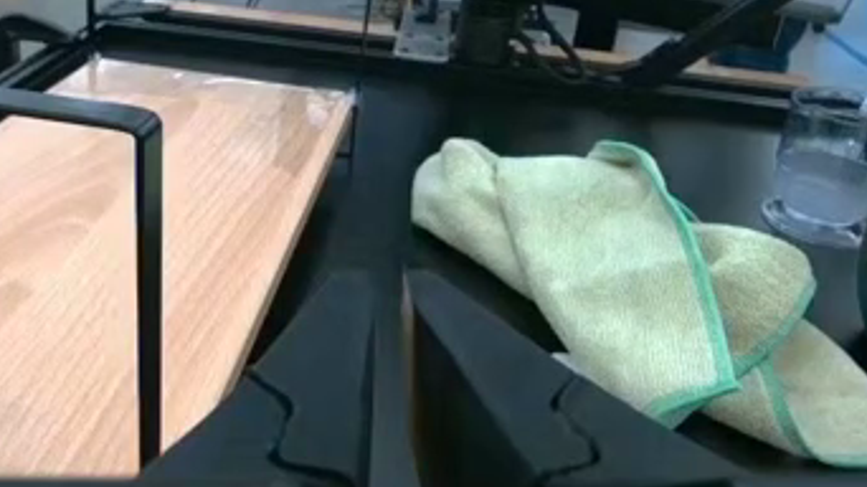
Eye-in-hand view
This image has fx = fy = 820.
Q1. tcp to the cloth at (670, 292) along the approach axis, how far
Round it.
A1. 23 centimetres

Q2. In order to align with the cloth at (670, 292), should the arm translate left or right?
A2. right

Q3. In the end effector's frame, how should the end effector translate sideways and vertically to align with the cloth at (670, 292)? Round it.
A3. right: 15 centimetres; down: 12 centimetres

